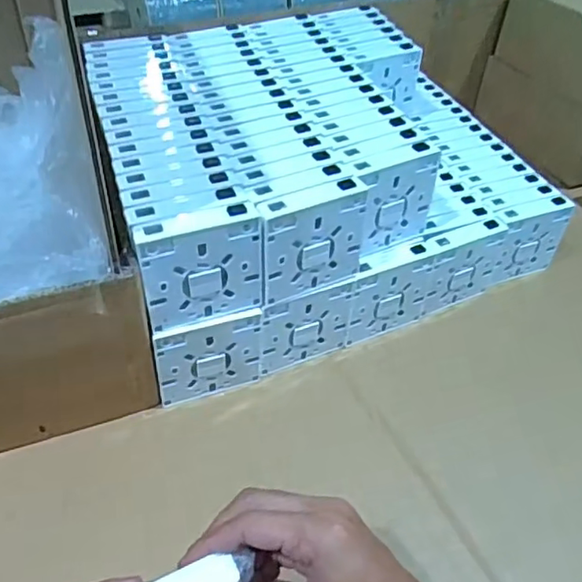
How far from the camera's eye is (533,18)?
29.61 inches

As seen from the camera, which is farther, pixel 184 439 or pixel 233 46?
pixel 233 46

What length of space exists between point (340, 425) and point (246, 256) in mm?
162

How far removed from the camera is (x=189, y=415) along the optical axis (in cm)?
48.0

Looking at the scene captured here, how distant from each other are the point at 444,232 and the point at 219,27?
327 millimetres

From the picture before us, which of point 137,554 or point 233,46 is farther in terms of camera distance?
point 233,46

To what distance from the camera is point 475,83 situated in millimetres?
861

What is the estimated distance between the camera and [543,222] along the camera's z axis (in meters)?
0.580

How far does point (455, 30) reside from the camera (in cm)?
77.4

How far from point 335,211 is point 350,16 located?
0.356 metres

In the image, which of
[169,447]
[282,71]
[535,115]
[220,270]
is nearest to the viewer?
[220,270]

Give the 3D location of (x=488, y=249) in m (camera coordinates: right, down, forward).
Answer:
(0.190, -0.040, 0.562)

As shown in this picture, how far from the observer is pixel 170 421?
47.6 cm

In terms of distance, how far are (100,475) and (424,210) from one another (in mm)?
345

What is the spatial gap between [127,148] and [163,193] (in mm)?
69

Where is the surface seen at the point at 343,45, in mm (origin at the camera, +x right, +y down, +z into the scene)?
(55, -259, 616)

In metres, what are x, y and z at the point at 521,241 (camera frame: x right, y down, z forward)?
(0.234, -0.051, 0.593)

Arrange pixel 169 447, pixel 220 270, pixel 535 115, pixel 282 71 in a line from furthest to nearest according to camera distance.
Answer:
1. pixel 535 115
2. pixel 282 71
3. pixel 169 447
4. pixel 220 270

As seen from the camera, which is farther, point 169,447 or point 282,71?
point 282,71

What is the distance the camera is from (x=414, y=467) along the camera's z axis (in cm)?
46.3

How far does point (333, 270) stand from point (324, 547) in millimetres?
231

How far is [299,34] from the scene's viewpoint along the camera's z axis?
63.0cm

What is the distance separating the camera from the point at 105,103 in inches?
19.70
